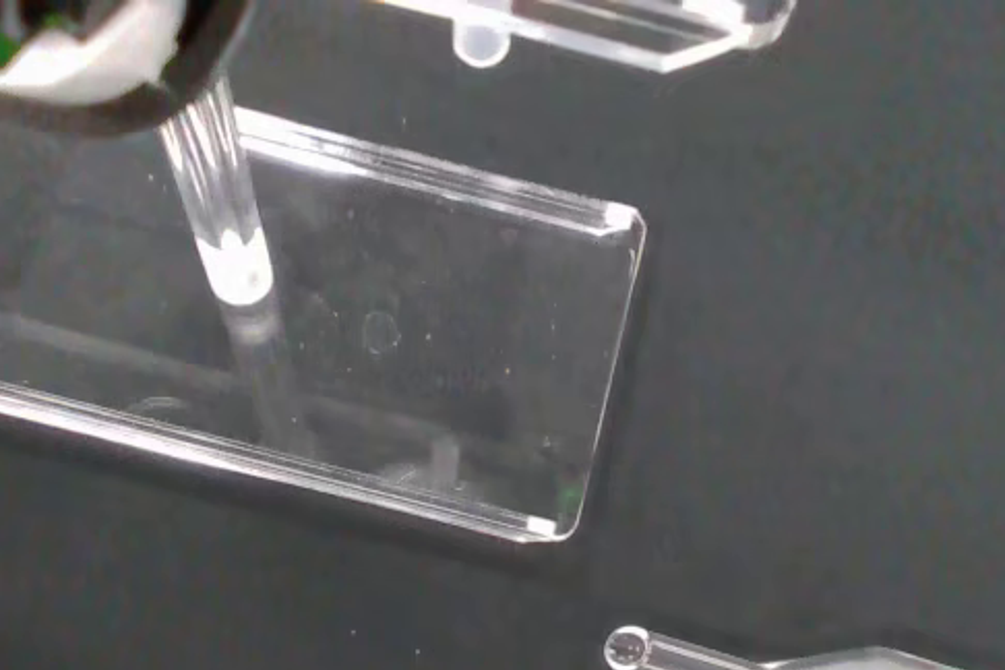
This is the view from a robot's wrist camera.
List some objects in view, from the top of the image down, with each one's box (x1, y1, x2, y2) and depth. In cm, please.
1. clear glass tube: [159, 77, 275, 306]; 27.2 cm
2. white powder: [196, 230, 275, 306]; 31.5 cm

